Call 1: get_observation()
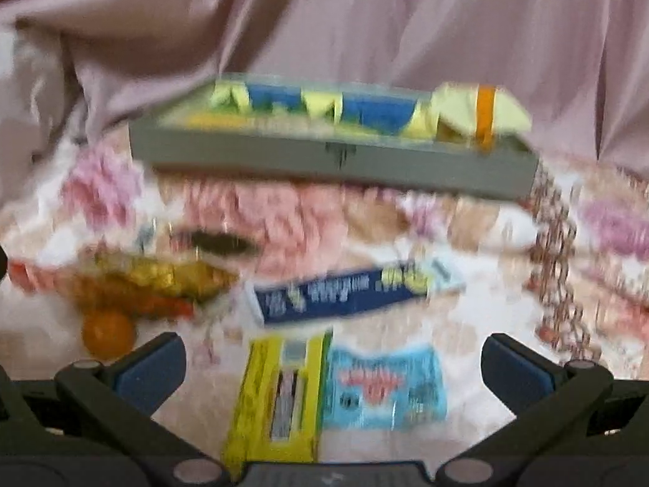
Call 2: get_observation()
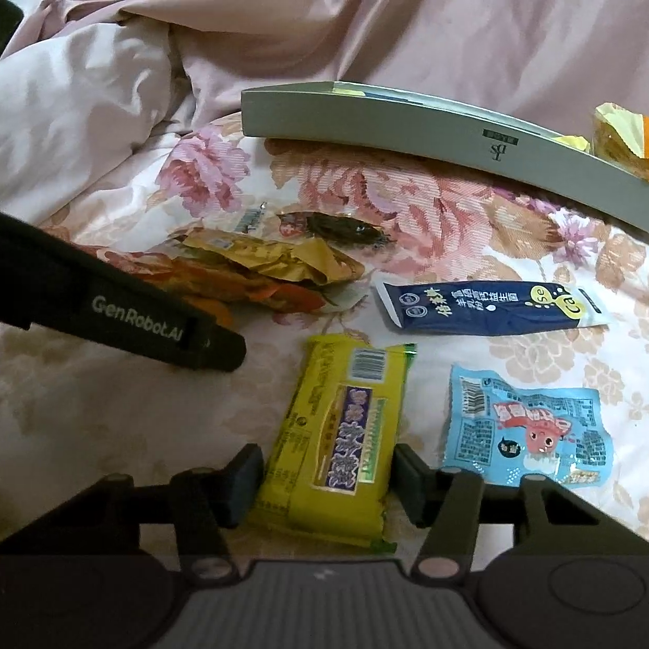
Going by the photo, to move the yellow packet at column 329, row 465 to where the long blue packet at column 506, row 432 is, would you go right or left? Right
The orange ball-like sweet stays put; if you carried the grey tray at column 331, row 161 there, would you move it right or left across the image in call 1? Left
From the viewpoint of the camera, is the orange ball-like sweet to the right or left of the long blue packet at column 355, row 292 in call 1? Left
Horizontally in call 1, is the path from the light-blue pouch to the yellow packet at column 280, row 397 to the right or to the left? Left
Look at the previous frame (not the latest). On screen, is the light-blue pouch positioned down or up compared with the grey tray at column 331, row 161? Down
